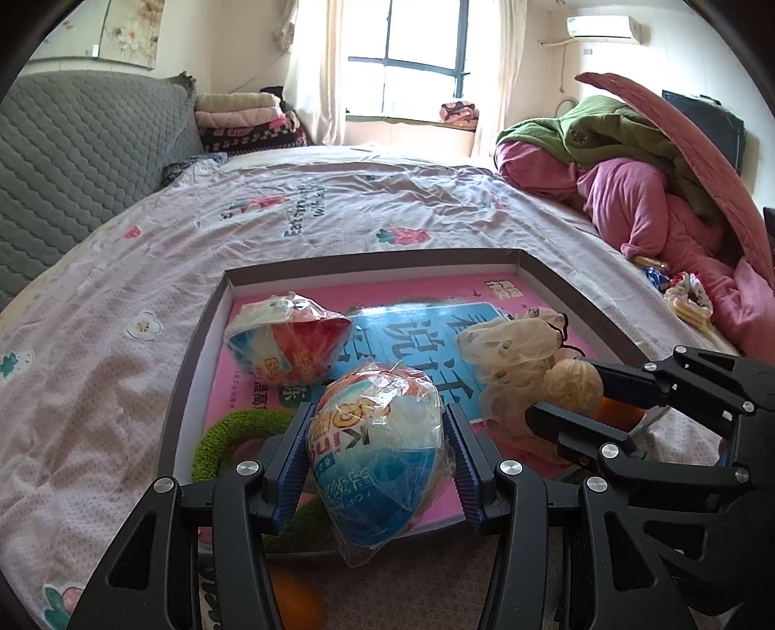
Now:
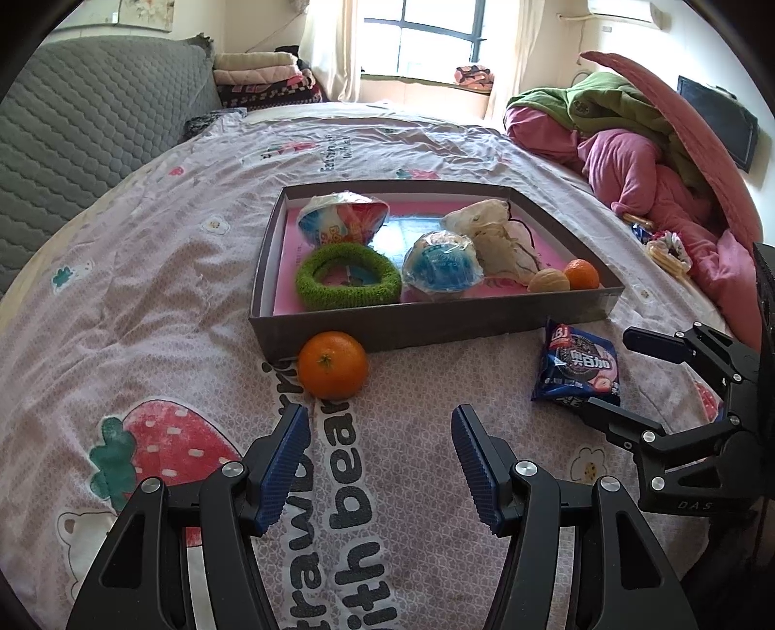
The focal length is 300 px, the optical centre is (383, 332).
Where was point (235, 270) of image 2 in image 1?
[157, 406]
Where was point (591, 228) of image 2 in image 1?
[611, 286]
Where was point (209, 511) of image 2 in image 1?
on the gripper
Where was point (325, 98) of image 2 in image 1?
[309, 141]
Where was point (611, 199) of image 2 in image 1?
[619, 240]
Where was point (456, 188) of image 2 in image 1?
[452, 258]
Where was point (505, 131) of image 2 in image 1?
[497, 170]
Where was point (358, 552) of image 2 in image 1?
out of view
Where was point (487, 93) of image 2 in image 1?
[473, 130]
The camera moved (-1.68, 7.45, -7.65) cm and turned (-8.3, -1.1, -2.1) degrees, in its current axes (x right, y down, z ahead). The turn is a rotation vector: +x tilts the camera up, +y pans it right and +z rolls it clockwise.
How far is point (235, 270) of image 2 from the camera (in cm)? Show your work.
In image 1: (157, 406)
Lens distortion: too large to triangulate
Depth: about 23.7 cm
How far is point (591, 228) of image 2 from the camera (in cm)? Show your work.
In image 1: (611, 286)
Lens distortion: too large to triangulate
Depth: about 38.3 cm
